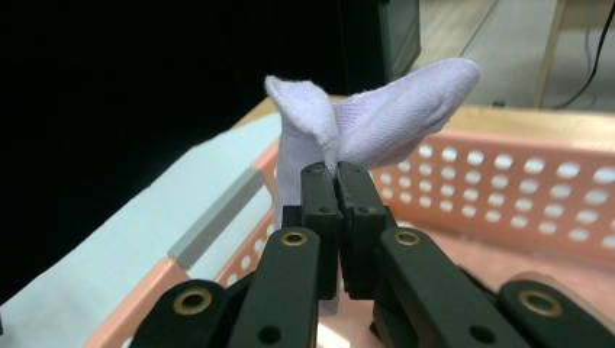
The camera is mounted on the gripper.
1. What's the camera depth reading for the pale lilac sock at <377, 115>? Not visible? Then just say "unknown".
11.9 centimeters.
2. For this image, determine the depth of pixel <254, 110>.
52.0 centimeters.
3. Report the depth value at pixel <39, 311>.
29.0 centimeters.
